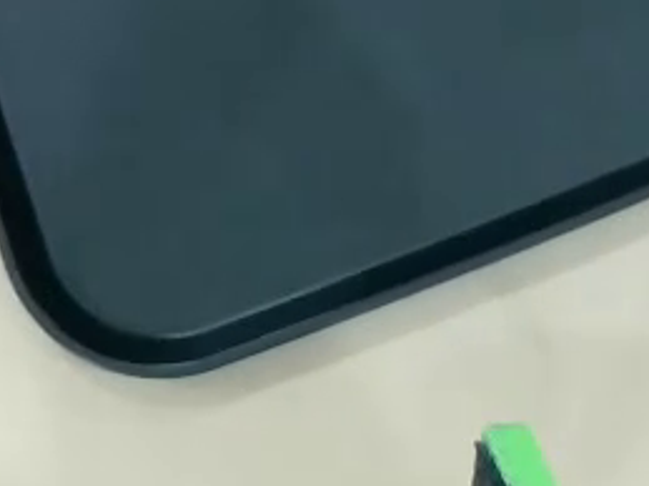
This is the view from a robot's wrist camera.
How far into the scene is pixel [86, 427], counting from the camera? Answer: Approximately 31.4 cm
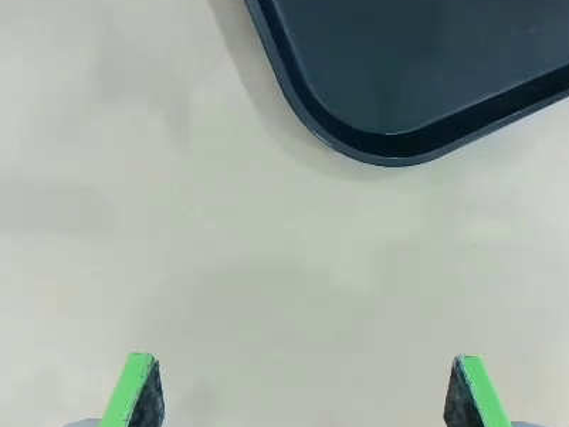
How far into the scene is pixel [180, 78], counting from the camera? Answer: Approximately 22.1 cm
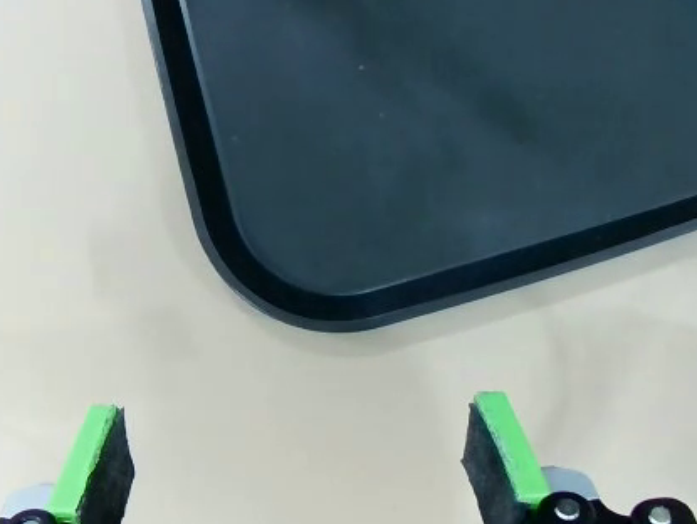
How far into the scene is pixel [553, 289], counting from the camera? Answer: Approximately 24.8 cm
